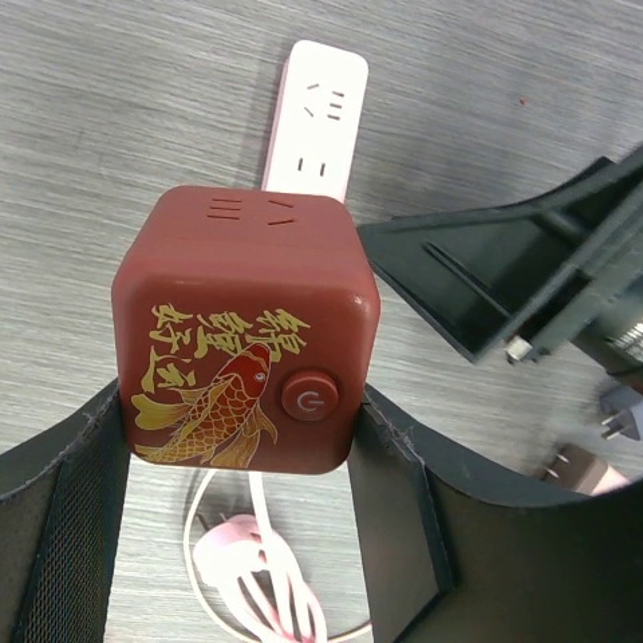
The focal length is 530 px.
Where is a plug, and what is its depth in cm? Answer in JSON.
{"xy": [323, 87], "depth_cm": 28.0}
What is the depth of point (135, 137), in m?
0.295
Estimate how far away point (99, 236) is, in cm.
30.0
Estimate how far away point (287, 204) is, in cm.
14.0
